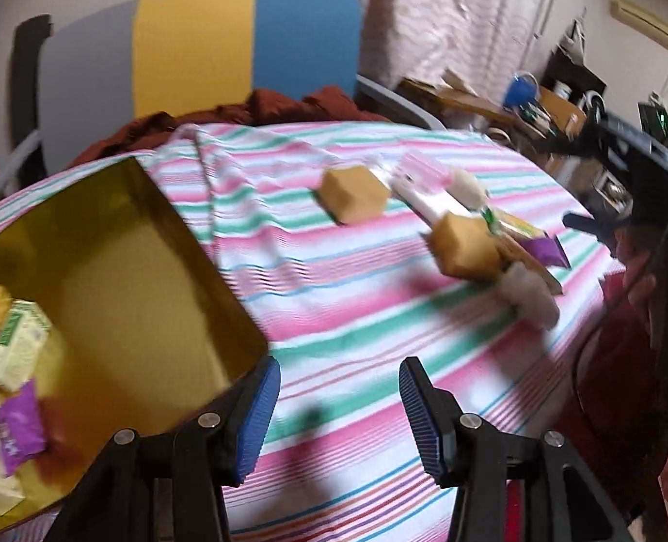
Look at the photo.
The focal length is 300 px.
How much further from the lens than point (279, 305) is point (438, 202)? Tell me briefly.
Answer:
About 12.3 centimeters further away.
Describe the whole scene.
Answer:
A table covered with a striped cloth holds a group of small objects, including tan blocky ones and a purple packet, with an open yellowish-brown container on the left. Two black gripper fingers reach in from the bottom, and another dark mechanical device is at the right. Behind the table are a chair with grey, yellow and blue panels, a pale curtain and a cluttered area.
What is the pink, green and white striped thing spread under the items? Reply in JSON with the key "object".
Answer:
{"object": "tablecloth"}
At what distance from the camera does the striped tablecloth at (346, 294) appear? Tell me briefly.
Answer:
The striped tablecloth at (346, 294) sits about 23.3 centimeters away.
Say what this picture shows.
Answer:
A black two-fingered gripper is held over a table with a patterned cloth, several small items and an open container on it.
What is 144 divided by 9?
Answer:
144 divided by 9 is 16.
